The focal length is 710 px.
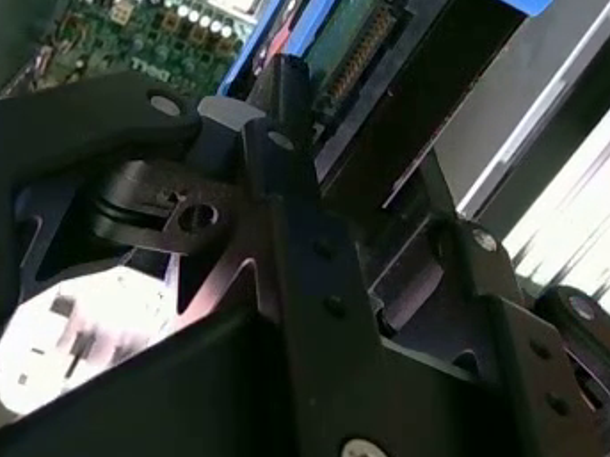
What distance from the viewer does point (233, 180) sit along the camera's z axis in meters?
0.113

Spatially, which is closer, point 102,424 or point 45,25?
point 102,424

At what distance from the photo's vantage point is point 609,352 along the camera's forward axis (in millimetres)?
113

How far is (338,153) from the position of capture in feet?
0.462

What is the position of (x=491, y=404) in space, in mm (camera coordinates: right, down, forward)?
(24, 22, 92)

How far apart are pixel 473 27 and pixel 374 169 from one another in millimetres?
33

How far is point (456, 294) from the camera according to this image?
0.378ft

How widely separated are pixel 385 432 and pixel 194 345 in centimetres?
2.3

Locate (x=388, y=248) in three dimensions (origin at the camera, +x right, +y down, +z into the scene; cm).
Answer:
(1.6, 0.4, 13.9)

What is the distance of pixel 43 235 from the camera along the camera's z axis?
9.5cm

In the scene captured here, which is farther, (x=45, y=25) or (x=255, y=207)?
(x=45, y=25)

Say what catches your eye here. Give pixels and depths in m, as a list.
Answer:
- disk (388,24): 0.132 m

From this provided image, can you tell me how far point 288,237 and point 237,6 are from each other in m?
0.359

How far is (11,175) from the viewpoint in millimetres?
82

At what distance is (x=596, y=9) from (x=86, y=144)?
10.26 inches

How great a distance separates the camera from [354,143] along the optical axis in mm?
139

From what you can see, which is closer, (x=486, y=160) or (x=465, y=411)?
(x=465, y=411)

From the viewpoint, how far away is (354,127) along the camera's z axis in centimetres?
13.8
